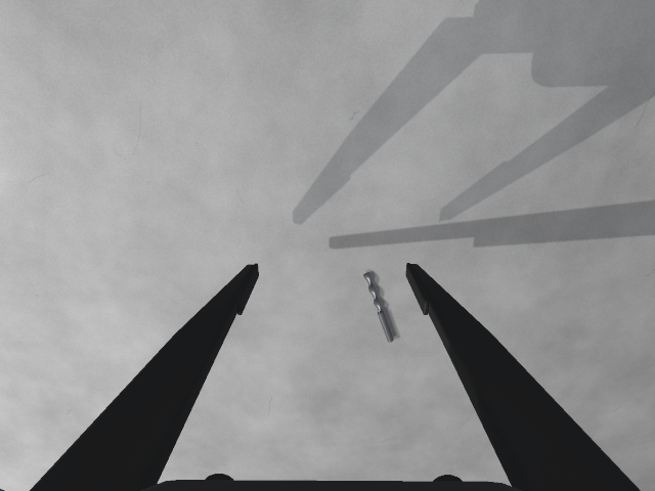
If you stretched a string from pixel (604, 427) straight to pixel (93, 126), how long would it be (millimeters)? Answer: 393 mm.
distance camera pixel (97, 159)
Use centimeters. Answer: 17.2 cm.
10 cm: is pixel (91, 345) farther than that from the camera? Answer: Yep.
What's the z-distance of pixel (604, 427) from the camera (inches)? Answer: 9.8 in.
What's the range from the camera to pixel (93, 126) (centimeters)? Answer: 16.6 cm.
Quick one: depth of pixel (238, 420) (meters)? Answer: 0.244 m.
